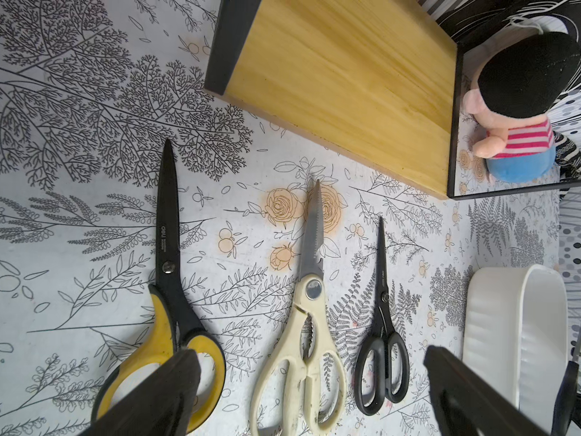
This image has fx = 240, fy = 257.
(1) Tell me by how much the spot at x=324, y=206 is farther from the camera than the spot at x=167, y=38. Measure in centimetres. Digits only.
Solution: 5.3
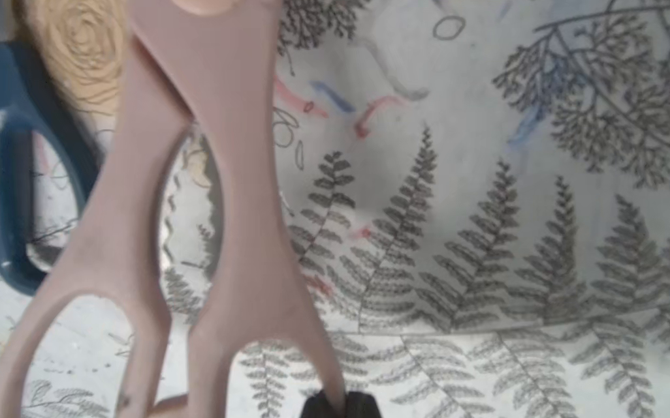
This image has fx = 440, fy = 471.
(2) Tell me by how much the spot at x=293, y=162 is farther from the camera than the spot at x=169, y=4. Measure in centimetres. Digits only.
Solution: 3.8
